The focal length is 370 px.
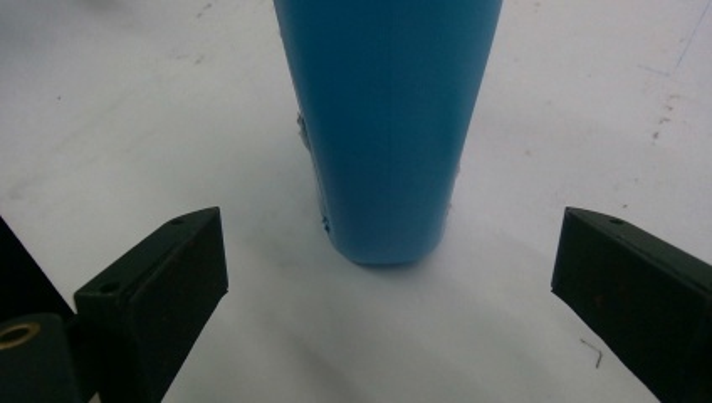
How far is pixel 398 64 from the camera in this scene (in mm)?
66

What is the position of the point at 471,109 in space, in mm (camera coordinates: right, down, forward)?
(26, -21, 83)

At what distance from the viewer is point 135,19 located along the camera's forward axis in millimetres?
248

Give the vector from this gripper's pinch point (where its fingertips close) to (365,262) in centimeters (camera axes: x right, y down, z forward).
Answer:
(-0.5, 1.5, 1.6)

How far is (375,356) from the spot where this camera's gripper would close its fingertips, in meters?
0.045

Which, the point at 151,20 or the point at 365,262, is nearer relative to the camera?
the point at 365,262

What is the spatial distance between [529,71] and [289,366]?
0.592ft

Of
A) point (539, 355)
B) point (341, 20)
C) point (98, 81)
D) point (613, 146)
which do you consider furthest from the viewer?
point (98, 81)

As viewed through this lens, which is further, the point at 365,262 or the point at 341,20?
the point at 365,262

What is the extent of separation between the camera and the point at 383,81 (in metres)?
0.068

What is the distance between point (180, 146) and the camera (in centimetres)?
17.8

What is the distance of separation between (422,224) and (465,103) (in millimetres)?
40

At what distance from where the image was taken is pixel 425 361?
0.117m

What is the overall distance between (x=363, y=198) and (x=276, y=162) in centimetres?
8.4

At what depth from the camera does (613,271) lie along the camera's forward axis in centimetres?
7.4

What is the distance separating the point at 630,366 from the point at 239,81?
0.663 feet

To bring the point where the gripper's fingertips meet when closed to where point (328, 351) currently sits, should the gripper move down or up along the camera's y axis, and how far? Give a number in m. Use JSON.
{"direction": "down", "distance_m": 0.044}

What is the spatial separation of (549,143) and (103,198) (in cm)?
20.2

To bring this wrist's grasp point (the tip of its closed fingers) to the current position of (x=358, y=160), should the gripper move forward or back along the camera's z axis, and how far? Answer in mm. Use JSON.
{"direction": "back", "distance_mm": 28}

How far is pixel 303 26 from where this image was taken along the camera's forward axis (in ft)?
0.211

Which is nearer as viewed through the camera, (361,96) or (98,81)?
(361,96)

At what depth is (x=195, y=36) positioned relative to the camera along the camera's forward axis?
23.0 cm

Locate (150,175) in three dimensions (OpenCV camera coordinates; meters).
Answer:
(-0.096, -0.012, 0.169)

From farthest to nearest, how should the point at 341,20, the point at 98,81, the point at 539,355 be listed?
the point at 98,81, the point at 539,355, the point at 341,20

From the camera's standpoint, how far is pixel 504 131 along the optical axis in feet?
0.552

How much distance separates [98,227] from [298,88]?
131 millimetres

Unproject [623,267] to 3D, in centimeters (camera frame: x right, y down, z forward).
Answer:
(5.3, 1.3, 7.2)
